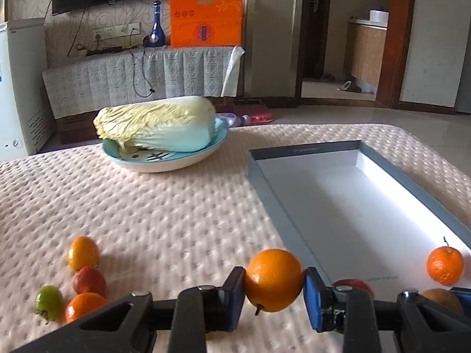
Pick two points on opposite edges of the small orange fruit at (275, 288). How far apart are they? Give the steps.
Real span ≈ 3.1 cm
Endpoints: (270, 249), (278, 311)
Apparent span = √((278 − 270)² + (311 − 249)²) = 63 px
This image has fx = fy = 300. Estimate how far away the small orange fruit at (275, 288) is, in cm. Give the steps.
Depth = focal length × real span ÷ apparent span = 300 × 3.1 ÷ 63 = 14.8 cm
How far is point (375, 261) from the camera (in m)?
0.275
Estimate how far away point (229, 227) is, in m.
0.313
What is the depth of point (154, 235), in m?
0.293
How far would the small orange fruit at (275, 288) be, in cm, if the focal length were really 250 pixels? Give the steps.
Depth = focal length × real span ÷ apparent span = 250 × 3.1 ÷ 63 = 12.3 cm
